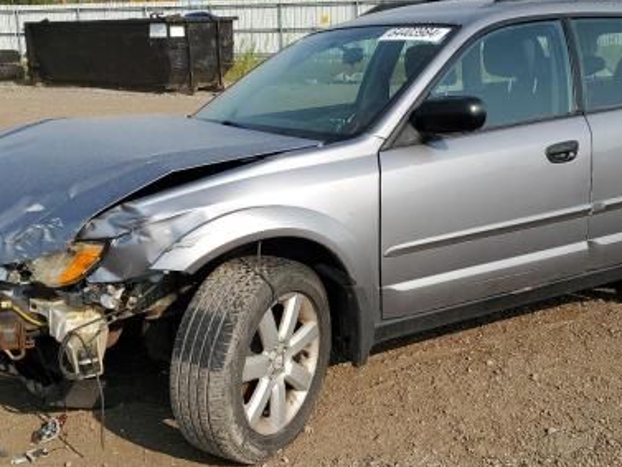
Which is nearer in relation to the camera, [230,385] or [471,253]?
[230,385]

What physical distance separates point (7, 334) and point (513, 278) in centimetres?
221

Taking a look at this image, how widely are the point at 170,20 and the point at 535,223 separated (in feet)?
51.4

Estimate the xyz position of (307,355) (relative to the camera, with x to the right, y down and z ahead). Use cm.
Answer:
(-1, 49, 360)

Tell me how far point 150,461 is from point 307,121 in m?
1.63

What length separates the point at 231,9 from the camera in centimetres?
2805

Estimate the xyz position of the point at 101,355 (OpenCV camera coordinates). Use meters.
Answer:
(-0.75, 0.44, 3.23)

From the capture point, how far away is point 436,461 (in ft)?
11.3

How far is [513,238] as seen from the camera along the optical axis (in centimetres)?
406

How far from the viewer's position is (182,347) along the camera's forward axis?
3.24 m

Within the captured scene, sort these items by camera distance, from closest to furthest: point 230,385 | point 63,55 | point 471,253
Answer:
1. point 230,385
2. point 471,253
3. point 63,55

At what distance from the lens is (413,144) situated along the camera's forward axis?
12.4 ft

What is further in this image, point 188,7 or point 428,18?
point 188,7

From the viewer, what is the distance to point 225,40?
19.3 metres

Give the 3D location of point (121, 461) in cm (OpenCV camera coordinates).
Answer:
(-74, 89, 351)

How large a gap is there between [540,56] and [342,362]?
1.77 m

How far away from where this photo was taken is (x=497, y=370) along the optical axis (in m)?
4.30

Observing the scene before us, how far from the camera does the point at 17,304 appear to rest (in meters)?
3.20

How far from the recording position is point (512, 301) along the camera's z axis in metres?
4.20

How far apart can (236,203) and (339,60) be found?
144cm

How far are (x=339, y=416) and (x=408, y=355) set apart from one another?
762mm

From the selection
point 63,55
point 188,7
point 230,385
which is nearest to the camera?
point 230,385

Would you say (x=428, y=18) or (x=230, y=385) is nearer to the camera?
(x=230, y=385)
